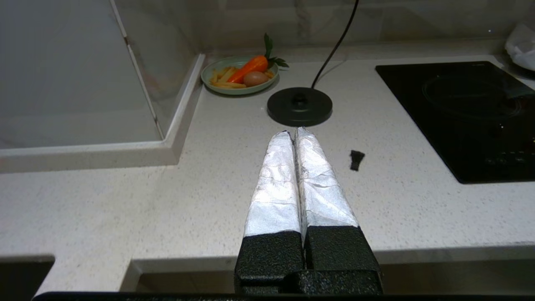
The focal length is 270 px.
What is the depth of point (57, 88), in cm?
39.5
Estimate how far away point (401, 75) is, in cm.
68.4
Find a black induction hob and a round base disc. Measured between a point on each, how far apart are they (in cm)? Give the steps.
Black induction hob: at (469, 105), depth ≈ 57.2 cm
Round base disc: at (299, 105), depth ≈ 58.7 cm
Offset in the image plane ≈ 36.0 cm
Depth offset = 58.7 - 57.2 = 1.5 cm
Total distance = sqrt(offset in the image plane^2 + depth offset^2) = sqrt(36.0^2 + 1.5^2) = 36.0 cm
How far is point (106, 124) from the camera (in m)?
0.440
